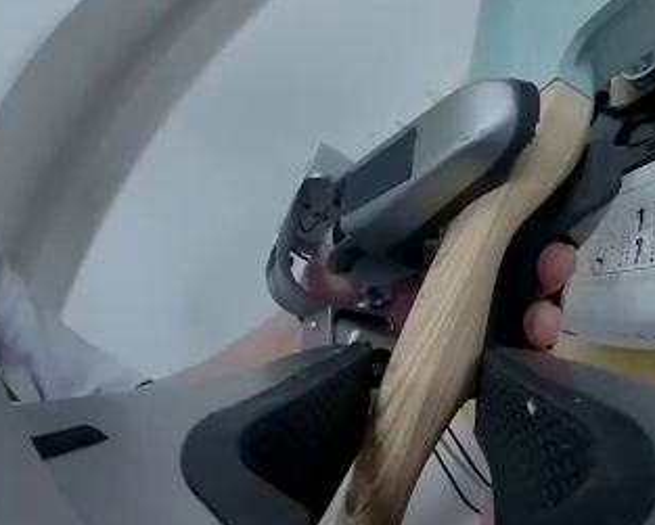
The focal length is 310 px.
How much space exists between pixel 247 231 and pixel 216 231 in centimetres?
4.6

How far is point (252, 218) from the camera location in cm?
46.4

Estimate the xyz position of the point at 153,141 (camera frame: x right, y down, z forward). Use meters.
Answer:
(-0.287, -0.179, 0.479)

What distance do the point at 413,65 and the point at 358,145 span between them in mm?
192

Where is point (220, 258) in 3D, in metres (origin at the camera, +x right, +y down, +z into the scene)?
(-0.151, -0.003, 0.462)

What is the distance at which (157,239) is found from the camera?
1.535ft

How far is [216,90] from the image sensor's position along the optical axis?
0.48 m

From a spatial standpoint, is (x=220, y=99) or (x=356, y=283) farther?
(x=220, y=99)

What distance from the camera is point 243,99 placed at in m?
0.48

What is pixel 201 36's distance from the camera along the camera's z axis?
49.1 centimetres

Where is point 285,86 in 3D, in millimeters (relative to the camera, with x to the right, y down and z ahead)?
(-81, -282, 478)

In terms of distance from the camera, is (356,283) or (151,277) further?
(151,277)

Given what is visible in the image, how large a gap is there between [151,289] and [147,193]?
14.2cm

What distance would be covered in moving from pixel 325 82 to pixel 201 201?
0.893ft

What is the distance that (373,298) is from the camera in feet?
0.50

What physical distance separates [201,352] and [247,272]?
5.03 inches

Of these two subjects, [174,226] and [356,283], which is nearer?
[356,283]

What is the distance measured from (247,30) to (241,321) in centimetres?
49.2

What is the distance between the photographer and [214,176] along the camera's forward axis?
471 millimetres

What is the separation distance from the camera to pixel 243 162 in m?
0.47

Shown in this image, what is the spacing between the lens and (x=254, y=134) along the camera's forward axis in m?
0.47
